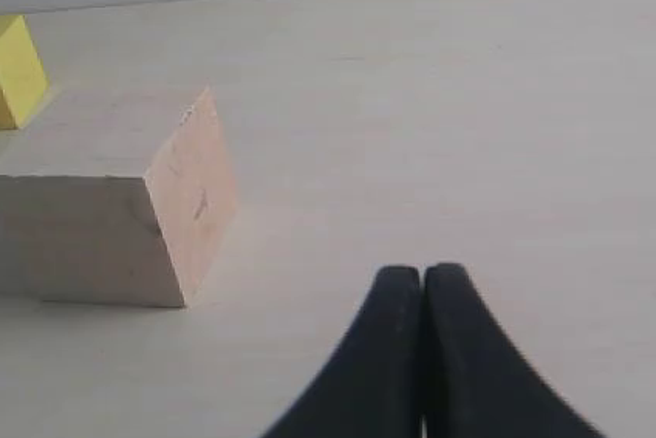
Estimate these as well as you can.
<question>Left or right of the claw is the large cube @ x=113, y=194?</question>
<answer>Left</answer>
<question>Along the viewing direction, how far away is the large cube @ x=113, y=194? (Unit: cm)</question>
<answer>Around 32.7 centimetres</answer>
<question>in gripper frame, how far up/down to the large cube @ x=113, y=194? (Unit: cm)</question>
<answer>7.5 centimetres down</answer>
